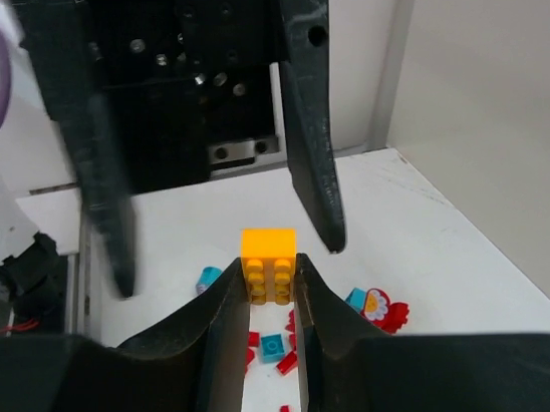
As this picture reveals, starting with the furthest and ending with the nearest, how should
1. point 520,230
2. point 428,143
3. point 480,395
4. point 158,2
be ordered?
point 428,143, point 520,230, point 158,2, point 480,395

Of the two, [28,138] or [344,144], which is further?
[344,144]

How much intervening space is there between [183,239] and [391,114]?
0.577 m

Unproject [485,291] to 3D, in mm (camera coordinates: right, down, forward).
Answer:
(349, 142, 642)

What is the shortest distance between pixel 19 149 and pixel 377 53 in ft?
2.572

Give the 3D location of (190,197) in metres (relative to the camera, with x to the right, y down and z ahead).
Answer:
(-0.175, -0.016, 0.829)

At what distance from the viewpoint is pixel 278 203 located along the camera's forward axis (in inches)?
32.06

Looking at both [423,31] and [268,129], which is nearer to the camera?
[268,129]

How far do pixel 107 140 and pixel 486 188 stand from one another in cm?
72.9

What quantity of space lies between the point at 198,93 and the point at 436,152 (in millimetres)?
760

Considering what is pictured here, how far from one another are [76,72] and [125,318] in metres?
0.549

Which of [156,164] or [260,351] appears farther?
[156,164]

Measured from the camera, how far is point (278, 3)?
5.79 inches

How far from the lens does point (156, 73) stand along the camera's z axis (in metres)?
0.160

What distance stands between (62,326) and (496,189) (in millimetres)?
748

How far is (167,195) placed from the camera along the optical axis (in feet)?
2.737

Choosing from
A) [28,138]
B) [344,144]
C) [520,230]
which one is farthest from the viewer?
[344,144]

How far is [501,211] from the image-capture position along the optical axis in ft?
2.257

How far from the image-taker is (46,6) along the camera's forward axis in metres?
0.122

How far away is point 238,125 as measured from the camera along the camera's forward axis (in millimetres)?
180

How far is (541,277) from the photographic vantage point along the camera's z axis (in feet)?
2.082

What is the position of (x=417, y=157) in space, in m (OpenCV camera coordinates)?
(0.325, -0.110, 0.897)

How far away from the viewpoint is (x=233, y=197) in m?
0.829
